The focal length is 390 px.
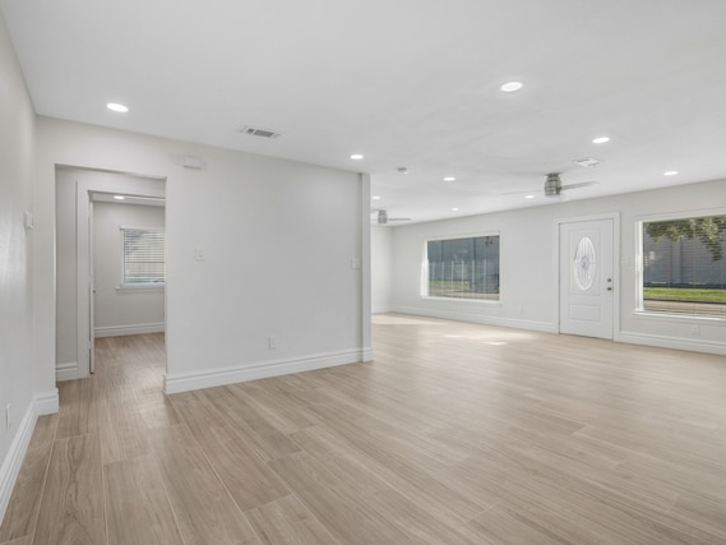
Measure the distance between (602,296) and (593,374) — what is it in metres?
2.83

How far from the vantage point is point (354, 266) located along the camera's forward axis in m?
5.33

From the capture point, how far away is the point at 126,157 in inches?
149

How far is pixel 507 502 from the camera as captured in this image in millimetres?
2117

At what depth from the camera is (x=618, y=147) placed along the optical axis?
13.8ft

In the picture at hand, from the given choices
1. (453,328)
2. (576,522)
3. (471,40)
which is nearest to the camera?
(576,522)

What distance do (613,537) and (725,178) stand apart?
614cm

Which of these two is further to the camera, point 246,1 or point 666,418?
point 666,418

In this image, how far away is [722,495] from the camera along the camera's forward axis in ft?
7.11

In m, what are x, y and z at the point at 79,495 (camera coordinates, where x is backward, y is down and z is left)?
(-2.22, 1.26, 1.60)

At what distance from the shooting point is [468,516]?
2.00 m

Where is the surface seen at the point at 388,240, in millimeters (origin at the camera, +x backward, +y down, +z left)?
(-11354, -925, -742)

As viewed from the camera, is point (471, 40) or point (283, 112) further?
point (283, 112)

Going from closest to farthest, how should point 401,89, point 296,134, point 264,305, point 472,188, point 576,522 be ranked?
1. point 576,522
2. point 401,89
3. point 296,134
4. point 264,305
5. point 472,188

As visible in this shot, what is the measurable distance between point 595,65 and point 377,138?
1.97m

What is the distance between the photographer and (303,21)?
214cm

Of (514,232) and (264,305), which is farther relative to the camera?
(514,232)

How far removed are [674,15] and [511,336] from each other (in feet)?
19.6

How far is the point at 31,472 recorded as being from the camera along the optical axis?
8.12 ft

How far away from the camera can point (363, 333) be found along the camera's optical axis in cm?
541

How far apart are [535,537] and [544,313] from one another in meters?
6.70

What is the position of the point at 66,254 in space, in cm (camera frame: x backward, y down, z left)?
(-456, -21, 343)

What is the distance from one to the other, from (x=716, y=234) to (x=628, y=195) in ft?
4.36
